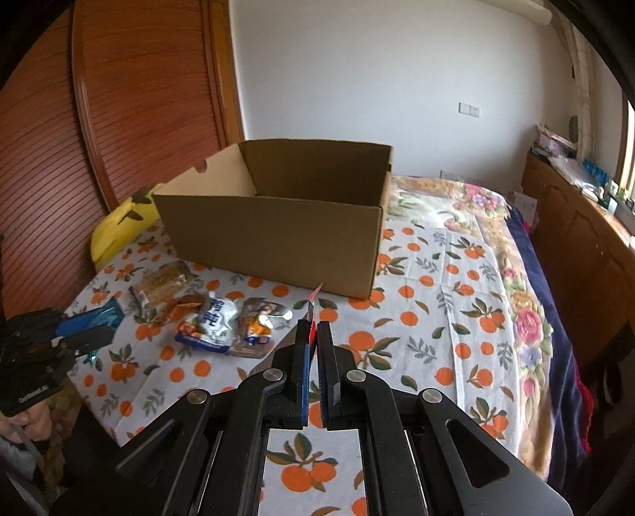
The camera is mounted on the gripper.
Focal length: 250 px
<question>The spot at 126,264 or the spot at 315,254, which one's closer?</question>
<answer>The spot at 315,254.</answer>
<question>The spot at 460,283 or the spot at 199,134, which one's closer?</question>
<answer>The spot at 460,283.</answer>
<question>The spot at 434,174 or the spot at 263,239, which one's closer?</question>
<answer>The spot at 263,239.</answer>
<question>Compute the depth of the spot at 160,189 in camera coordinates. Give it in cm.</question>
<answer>29.2 cm.</answer>
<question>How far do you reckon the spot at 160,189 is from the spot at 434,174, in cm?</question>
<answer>202.7 cm.</answer>
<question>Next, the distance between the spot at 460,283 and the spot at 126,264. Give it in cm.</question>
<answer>55.6 cm.</answer>
